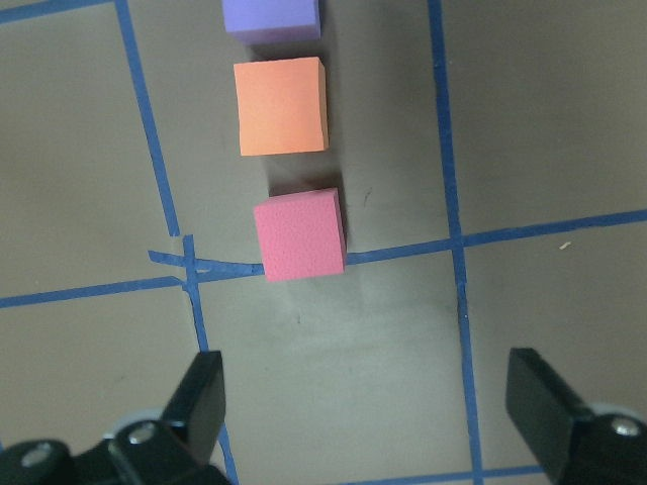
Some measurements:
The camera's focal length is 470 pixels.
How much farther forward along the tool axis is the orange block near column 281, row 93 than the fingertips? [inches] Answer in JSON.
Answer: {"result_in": 7.3}
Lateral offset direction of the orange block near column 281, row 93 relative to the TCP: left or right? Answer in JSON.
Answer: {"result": "left"}
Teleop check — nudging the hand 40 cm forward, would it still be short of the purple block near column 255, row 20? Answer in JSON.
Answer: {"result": false}
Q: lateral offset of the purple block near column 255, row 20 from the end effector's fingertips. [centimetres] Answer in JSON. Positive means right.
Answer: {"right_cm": -6.6}
